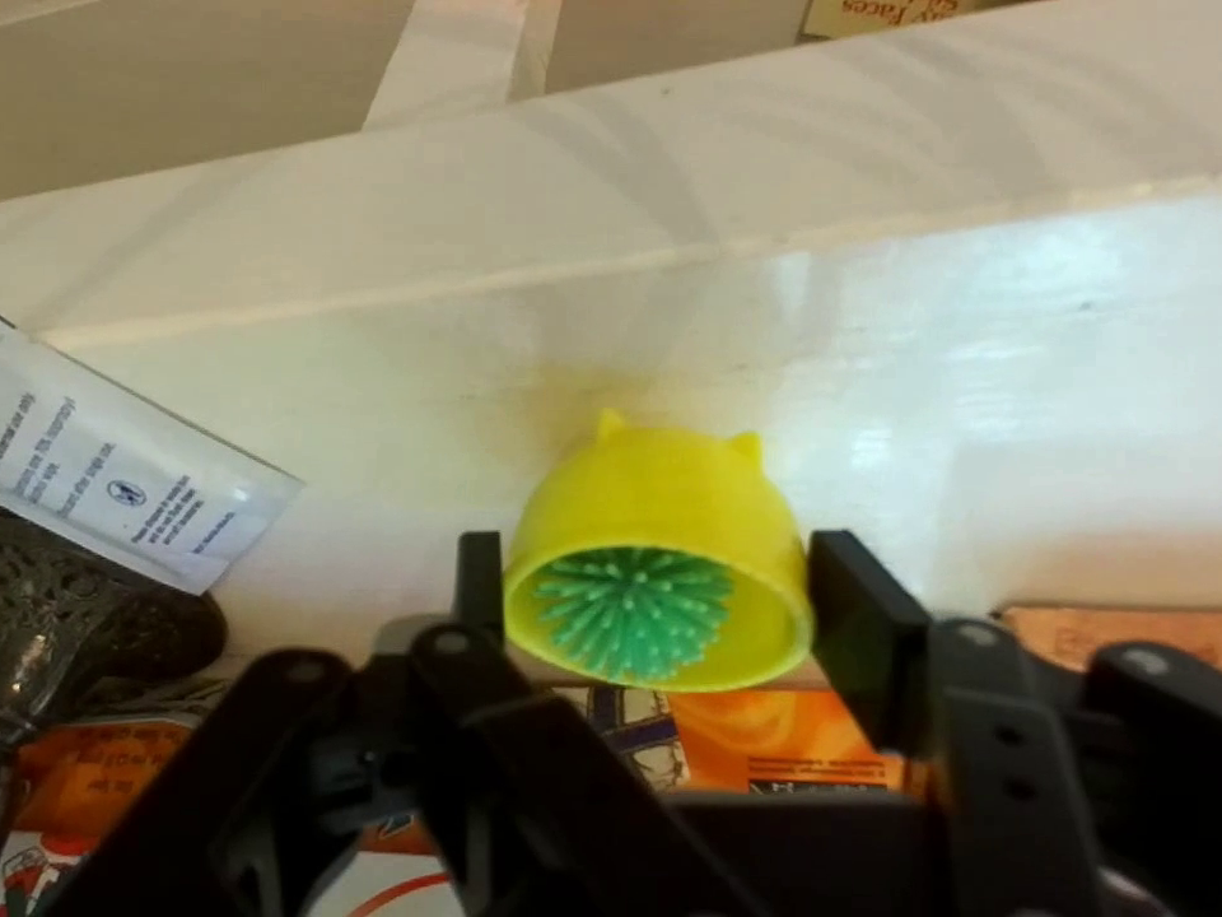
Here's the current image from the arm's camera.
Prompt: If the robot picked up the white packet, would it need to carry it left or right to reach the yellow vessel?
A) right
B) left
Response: A

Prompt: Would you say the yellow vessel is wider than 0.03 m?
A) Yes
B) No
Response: A

